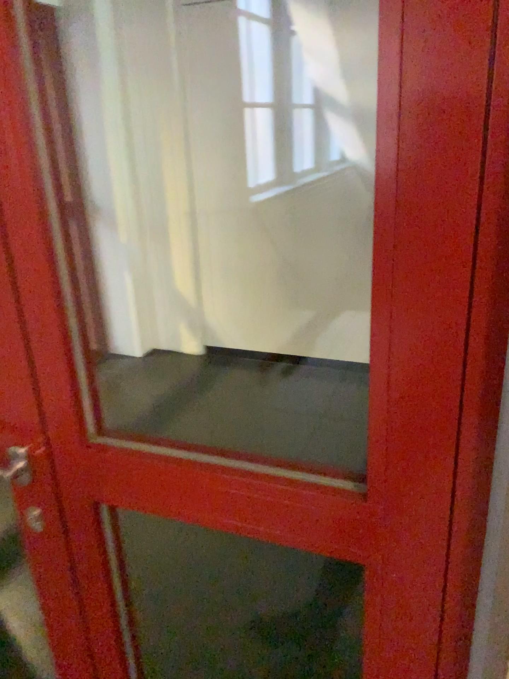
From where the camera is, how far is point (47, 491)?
87cm

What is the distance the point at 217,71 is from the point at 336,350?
179 centimetres

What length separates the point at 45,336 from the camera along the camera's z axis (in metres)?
0.75

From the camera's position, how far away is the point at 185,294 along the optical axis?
386cm

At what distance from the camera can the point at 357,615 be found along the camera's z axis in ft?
5.95

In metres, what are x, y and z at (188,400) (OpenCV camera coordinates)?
(-0.38, 0.40, 3.31)

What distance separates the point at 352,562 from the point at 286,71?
2.97 meters

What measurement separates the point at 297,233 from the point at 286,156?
0.45 meters

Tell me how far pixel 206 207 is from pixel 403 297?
3170 millimetres

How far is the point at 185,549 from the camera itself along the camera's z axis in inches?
85.0

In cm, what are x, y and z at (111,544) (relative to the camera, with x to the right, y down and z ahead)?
(-23, 34, 90)

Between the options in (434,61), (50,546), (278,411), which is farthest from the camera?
(278,411)

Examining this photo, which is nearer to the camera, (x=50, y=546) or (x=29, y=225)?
(x=29, y=225)

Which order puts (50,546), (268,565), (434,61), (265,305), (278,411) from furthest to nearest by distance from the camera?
(265,305) → (278,411) → (268,565) → (50,546) → (434,61)

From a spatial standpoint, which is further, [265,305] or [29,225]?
[265,305]

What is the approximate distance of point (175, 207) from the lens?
12.0 feet

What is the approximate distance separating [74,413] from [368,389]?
1.36 ft

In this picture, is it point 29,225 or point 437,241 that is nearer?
point 437,241

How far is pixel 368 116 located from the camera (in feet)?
9.94

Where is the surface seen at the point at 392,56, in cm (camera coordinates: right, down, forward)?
(12, -24, 48)

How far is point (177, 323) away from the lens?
396 centimetres

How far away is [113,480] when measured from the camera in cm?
80

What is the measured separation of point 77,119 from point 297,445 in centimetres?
237
